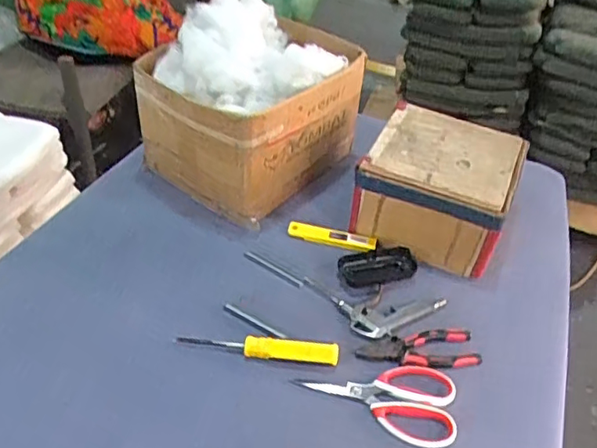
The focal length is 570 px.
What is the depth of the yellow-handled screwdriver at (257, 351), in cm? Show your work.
Opposite edges: (175, 339), (338, 355)
True span across the view ≈ 20.0 cm
Apparent span = √((338 - 175)² + (355 - 339)²) = 164 px
Distance from the camera = focal length · true span / apparent span = 570 · 20.0 / 164 = 69.5 cm
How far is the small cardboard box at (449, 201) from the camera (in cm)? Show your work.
Opposite edges: (358, 162), (507, 213)
True span across the view ≈ 24.3 cm
Apparent span = √((507 - 358)² + (213 - 162)²) = 157 px
Distance from the camera = focal length · true span / apparent span = 570 · 24.3 / 157 = 88.2 cm
